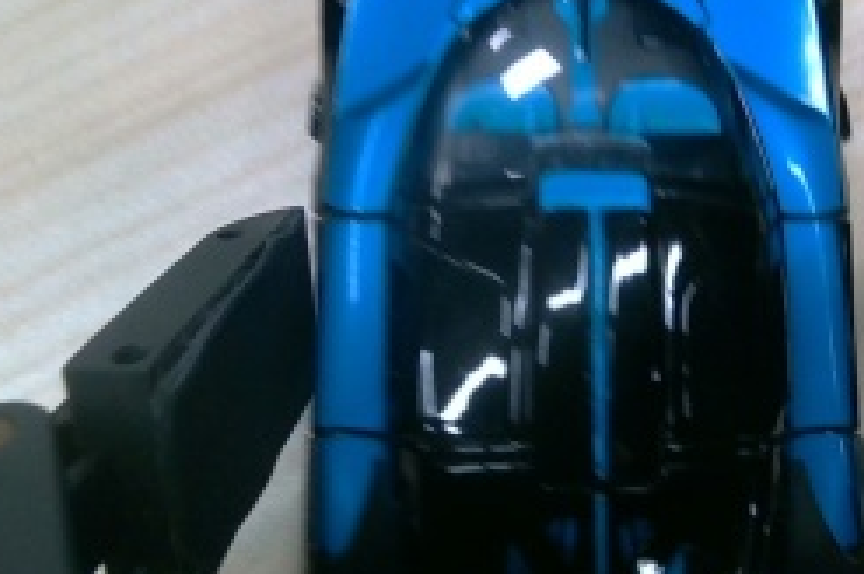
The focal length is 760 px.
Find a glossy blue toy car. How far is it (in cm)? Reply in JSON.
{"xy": [589, 460], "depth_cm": 7.0}
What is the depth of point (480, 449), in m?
0.071
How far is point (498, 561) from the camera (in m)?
0.070
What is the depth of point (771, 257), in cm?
7.5
